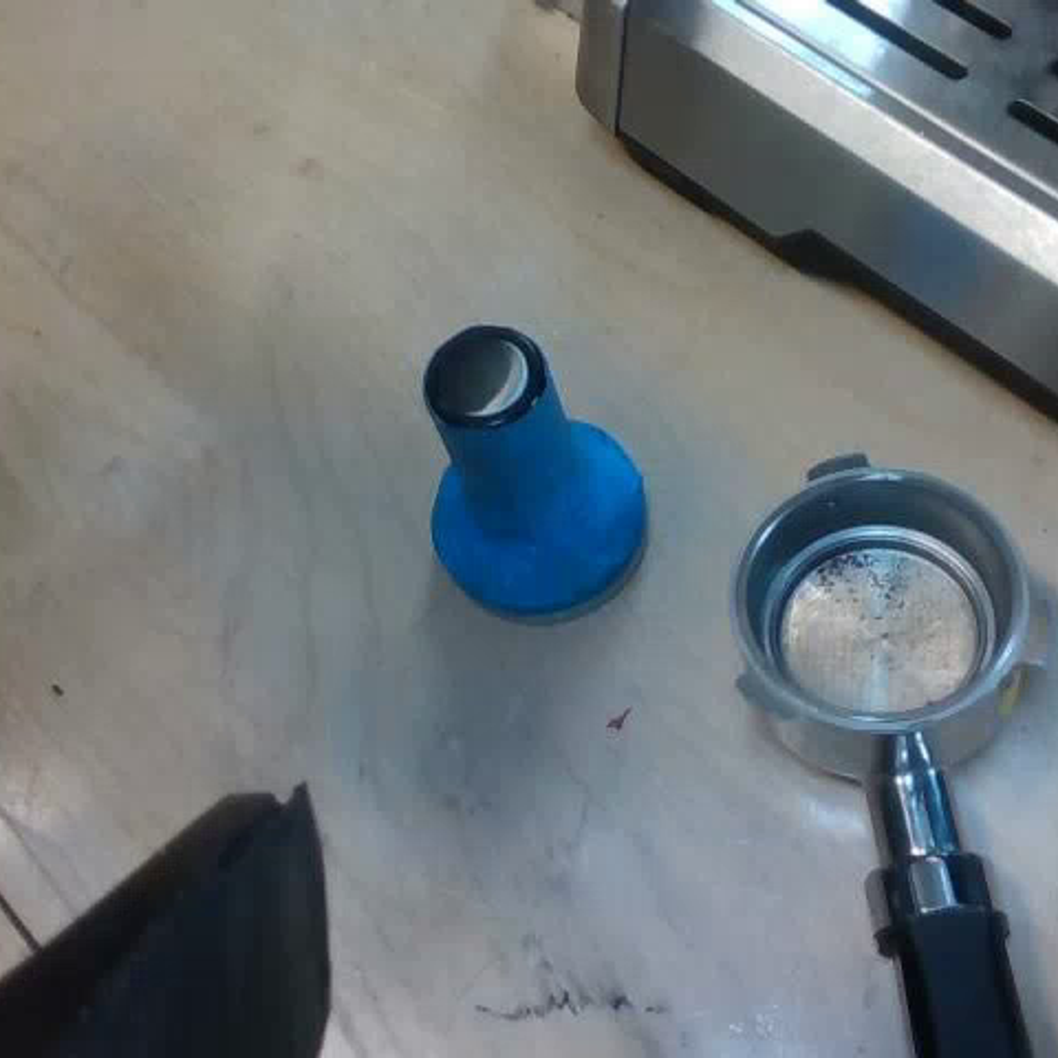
1. State whether the blue tamper lies to the right or left of the dark handle as seen in the image.
[1] left
[2] right
1
2. Is the blue tamper narrower than 3 centimetres or not?
[1] No
[2] Yes
1
3. Given the blue tamper, is the dark handle down or up from it in the picture?
[1] down
[2] up
1
